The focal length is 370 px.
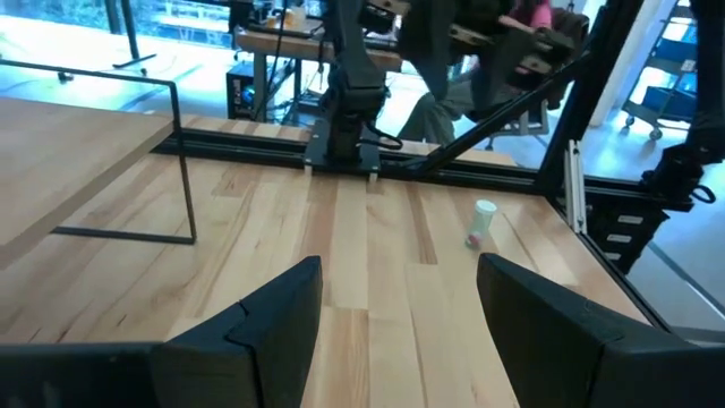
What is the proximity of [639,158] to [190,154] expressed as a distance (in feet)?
12.726

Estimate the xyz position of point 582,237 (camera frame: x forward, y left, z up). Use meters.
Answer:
(0.551, -0.328, -0.045)

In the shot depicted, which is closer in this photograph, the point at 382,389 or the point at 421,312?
the point at 382,389

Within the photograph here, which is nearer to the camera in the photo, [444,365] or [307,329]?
[307,329]

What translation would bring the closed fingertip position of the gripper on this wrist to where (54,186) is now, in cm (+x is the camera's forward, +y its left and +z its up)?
(11.7, 20.5, 3.2)

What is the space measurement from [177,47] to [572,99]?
184.04 inches

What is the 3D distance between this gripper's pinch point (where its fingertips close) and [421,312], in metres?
0.287

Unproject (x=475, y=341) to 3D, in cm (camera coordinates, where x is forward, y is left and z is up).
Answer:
(35.4, -10.6, -13.0)

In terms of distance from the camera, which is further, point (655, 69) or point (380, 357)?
point (655, 69)

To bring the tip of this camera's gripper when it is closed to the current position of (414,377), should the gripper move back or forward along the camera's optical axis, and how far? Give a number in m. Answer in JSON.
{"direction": "forward", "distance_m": 0.203}

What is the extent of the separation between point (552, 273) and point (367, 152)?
342 millimetres

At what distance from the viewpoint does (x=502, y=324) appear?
9.1 centimetres

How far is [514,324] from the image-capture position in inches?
3.32

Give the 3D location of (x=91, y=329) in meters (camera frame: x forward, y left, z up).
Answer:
(0.310, 0.235, -0.104)

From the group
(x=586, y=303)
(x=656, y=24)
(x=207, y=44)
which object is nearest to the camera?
(x=586, y=303)

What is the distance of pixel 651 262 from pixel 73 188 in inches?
102.97

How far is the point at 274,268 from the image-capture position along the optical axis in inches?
16.01

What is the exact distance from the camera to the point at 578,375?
0.208 feet

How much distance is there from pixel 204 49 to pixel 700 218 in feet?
16.316

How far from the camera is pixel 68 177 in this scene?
0.237 m

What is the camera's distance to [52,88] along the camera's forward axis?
2.965 m

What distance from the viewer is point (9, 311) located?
31.5 cm

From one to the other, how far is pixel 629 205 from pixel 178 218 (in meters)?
0.733

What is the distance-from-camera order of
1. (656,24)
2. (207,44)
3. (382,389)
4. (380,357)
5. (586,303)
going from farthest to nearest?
1. (207,44)
2. (656,24)
3. (380,357)
4. (382,389)
5. (586,303)

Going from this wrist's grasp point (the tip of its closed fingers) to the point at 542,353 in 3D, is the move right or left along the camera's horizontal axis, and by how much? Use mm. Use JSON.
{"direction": "right", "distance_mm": 26}

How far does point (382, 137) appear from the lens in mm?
700

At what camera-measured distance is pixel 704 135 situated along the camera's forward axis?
0.588 metres
